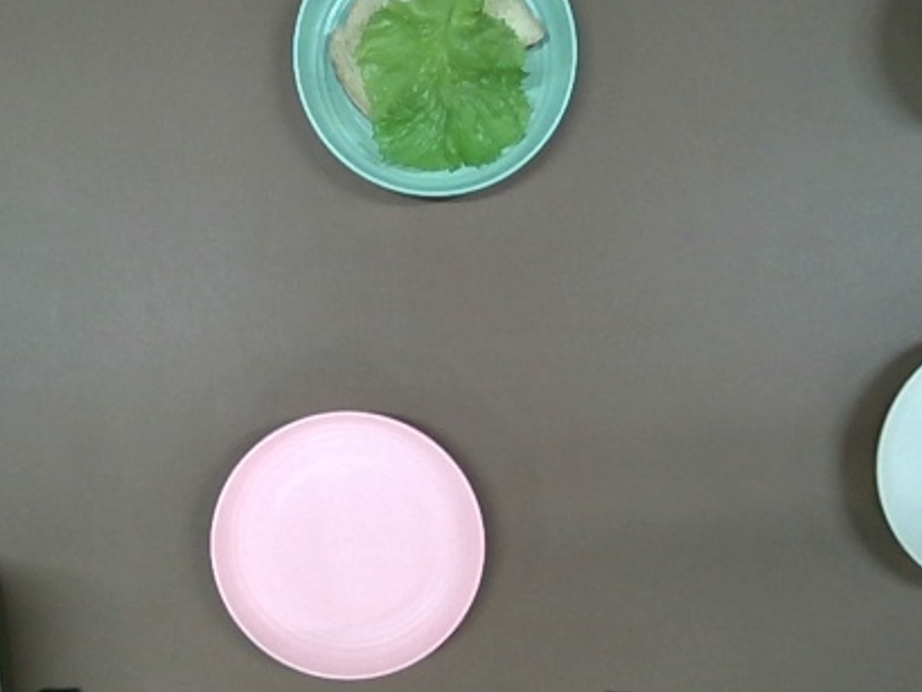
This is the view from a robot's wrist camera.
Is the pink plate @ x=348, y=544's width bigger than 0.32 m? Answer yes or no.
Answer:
no
